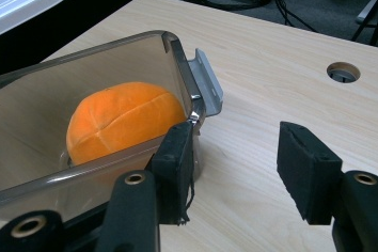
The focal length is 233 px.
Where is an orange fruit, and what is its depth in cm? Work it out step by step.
Location: (117, 118)
Opposite edges: (66, 136), (174, 97)
Size in the image = √((174 − 66)² + (136 − 97)²) = 115 px
Real size ≈ 10.6 cm
Depth = focal length × real size ÷ size in the image = 233 × 10.6 ÷ 115 = 21.5 cm
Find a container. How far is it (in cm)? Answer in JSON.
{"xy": [96, 55], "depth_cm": 26.7}
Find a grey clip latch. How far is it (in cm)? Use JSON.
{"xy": [209, 83], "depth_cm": 23.8}
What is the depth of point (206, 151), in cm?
31.7
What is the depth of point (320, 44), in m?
0.418
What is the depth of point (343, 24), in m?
1.447
